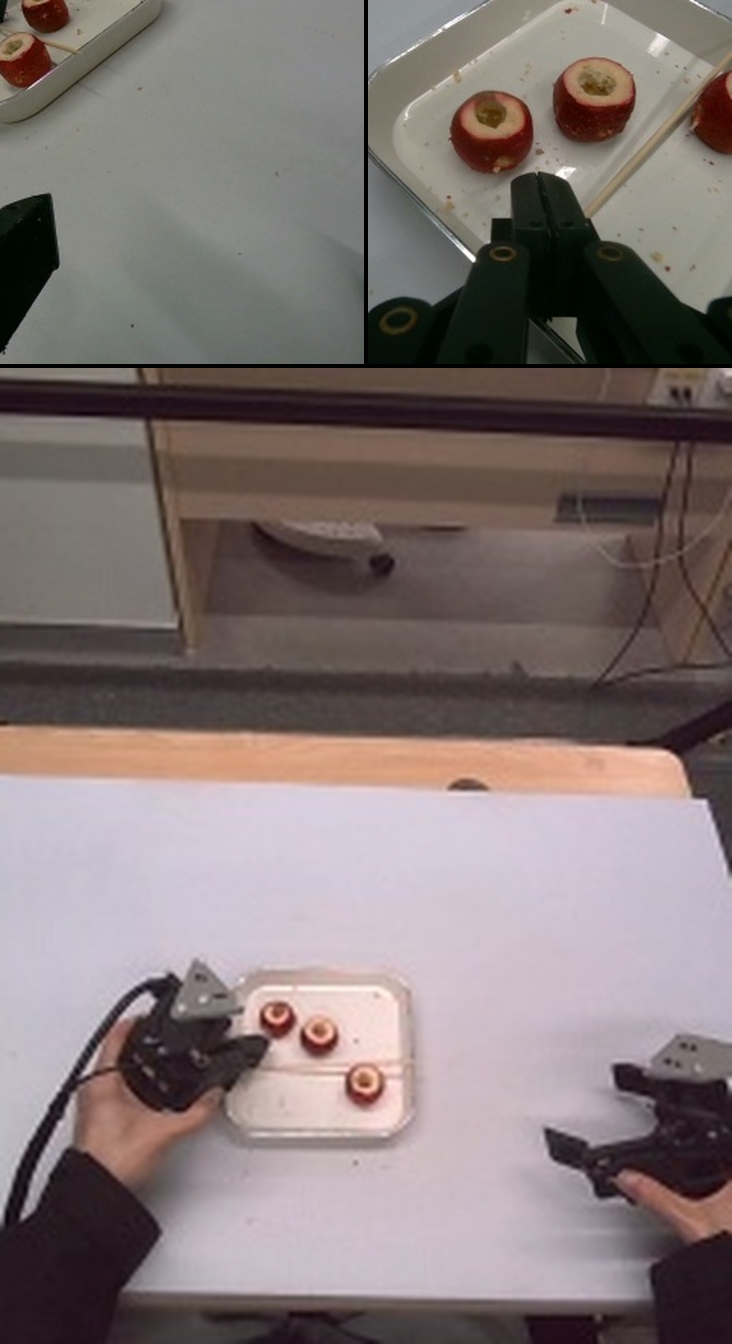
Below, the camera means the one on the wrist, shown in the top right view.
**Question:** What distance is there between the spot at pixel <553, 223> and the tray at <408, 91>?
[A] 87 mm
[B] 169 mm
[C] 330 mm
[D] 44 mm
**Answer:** A

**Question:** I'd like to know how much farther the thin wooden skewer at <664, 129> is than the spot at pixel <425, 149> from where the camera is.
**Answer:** 23 mm

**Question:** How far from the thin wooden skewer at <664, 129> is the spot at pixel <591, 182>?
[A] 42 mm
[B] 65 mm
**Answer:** A

